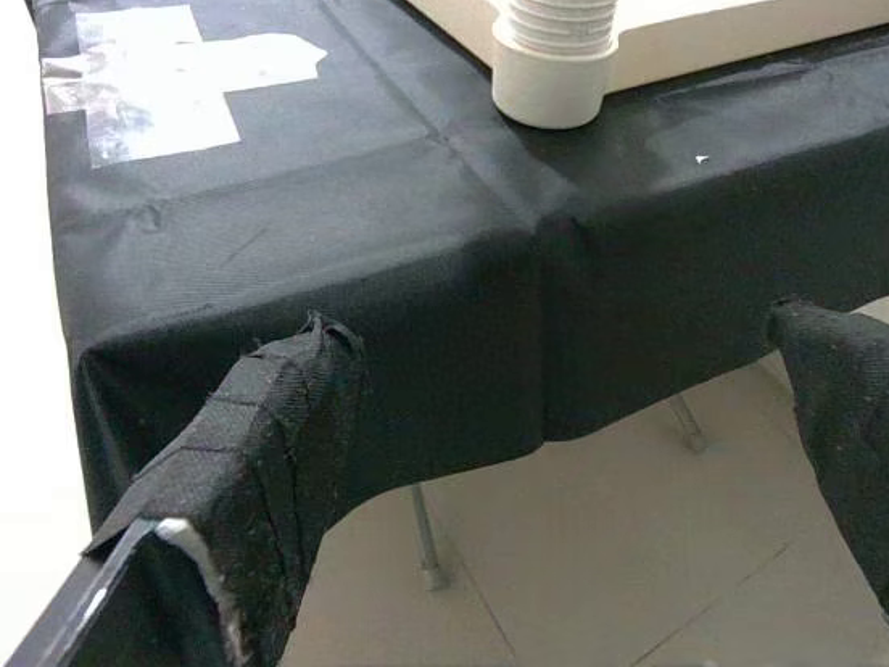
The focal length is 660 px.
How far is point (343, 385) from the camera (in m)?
0.092
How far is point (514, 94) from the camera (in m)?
0.302
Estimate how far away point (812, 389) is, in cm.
9.1
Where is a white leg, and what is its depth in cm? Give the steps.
Position in the image: (556, 45)
Endpoints: (509, 7), (613, 12)
Size in pixels = √((613 − 509)² + (12 − 7)²) = 104 px
Real size ≈ 4.7 cm
Depth = focal length × real size ÷ size in pixels = 660 × 4.7 ÷ 104 = 29.8 cm
